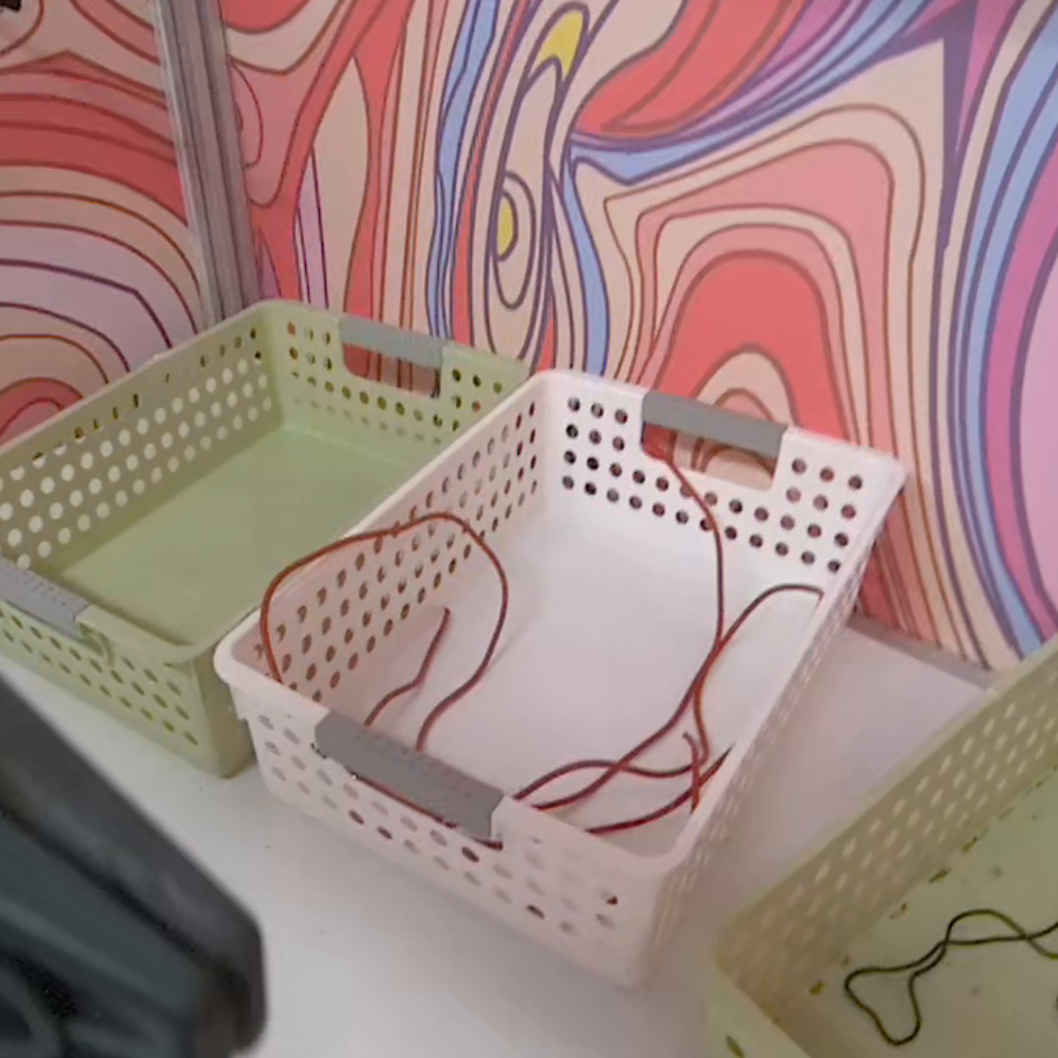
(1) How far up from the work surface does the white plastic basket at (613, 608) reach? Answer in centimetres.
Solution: 8.4 cm
